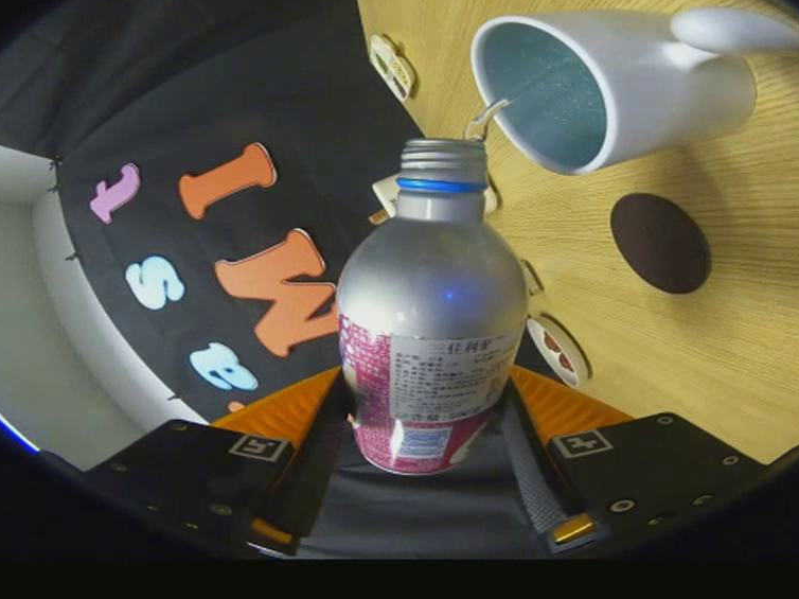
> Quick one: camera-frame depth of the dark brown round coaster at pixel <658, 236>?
Approximately 0.225m.
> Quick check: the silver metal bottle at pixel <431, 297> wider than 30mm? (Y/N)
Y
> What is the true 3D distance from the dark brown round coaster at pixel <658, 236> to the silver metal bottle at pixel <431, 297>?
Just about 0.233m.
